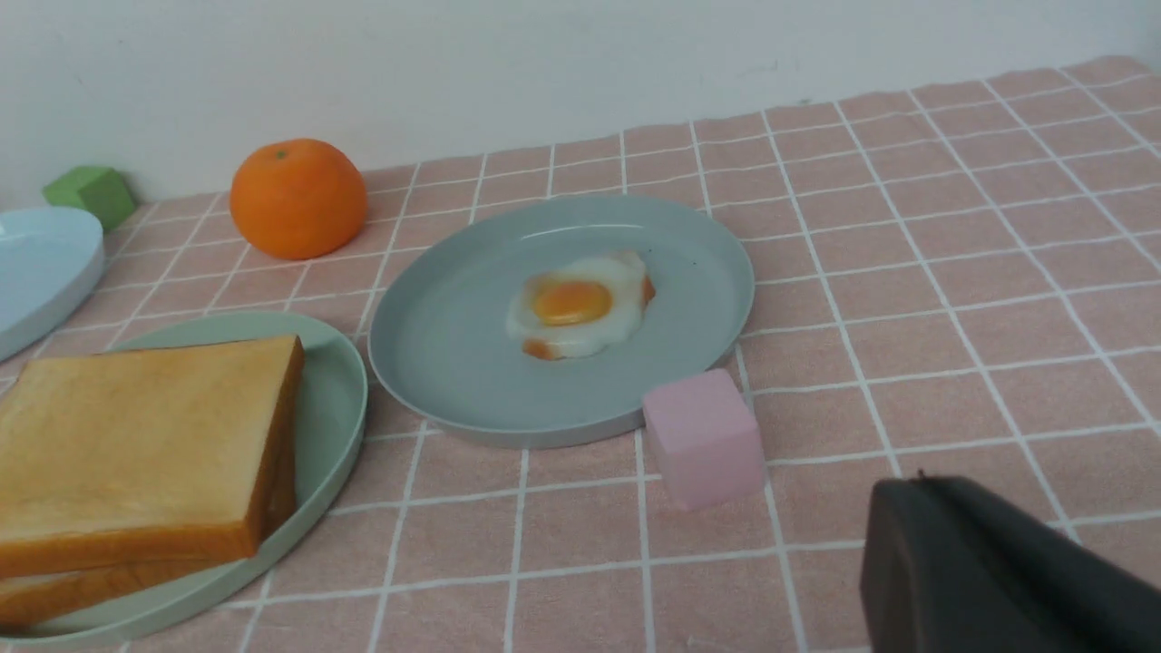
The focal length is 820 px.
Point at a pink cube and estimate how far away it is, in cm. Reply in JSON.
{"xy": [703, 436], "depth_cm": 28.8}
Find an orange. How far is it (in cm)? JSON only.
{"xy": [296, 189], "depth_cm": 46.2}
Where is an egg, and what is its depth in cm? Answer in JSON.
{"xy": [578, 305], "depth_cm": 40.2}
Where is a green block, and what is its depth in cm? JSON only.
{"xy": [91, 189], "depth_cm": 56.1}
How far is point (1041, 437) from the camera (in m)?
0.307
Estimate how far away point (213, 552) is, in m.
0.292
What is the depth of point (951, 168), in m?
0.463
